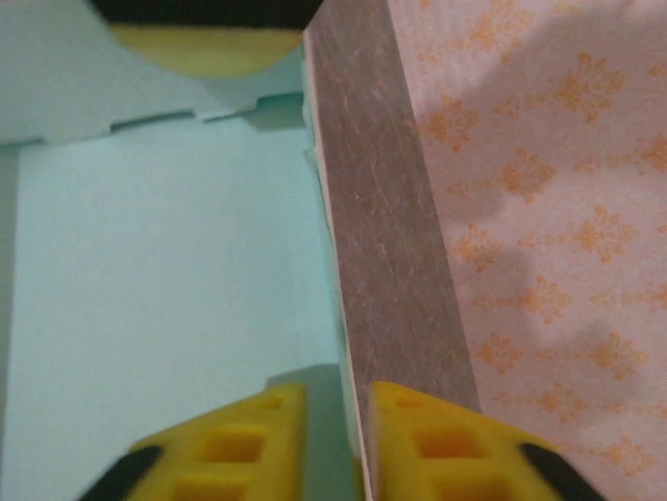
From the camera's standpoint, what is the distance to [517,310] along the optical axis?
1.553 ft

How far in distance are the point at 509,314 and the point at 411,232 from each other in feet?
0.590

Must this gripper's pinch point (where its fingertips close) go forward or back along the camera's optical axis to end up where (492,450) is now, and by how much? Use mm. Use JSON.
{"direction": "back", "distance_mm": 30}

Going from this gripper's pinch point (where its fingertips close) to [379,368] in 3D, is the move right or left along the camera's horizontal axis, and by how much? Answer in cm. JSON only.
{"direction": "right", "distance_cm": 3.3}

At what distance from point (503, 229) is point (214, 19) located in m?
0.424

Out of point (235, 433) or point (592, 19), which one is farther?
point (592, 19)

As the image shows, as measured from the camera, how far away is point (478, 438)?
68 mm

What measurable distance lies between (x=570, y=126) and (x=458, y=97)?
10.9 centimetres

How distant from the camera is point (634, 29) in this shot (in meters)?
0.333

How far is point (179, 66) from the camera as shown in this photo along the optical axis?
0.276 feet

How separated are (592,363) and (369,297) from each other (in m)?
0.312

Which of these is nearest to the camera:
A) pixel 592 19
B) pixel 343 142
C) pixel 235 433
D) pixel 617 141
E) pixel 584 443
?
pixel 235 433

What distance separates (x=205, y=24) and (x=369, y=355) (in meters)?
0.269

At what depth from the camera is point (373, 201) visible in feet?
1.110

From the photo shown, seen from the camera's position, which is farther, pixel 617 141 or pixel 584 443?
pixel 584 443

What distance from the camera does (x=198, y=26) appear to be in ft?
0.246

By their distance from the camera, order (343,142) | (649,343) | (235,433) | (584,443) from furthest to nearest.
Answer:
(584,443)
(649,343)
(343,142)
(235,433)

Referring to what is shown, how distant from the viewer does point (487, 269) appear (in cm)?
47.0

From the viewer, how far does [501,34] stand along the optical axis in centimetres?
37.5

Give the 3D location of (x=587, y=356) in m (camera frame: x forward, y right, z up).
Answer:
(0.456, 0.282, -0.123)

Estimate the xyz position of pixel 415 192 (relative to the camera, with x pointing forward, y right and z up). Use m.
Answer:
(0.418, 0.080, 0.056)

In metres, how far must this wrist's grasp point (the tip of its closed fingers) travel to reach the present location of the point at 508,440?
0.039

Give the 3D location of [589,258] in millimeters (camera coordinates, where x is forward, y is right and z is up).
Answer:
(416, 259, -11)

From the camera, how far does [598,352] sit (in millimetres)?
449

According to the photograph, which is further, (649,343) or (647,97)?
(649,343)

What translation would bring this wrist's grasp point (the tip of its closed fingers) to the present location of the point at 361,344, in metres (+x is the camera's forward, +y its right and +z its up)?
(0.207, 0.017, -0.037)

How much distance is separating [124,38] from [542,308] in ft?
1.582
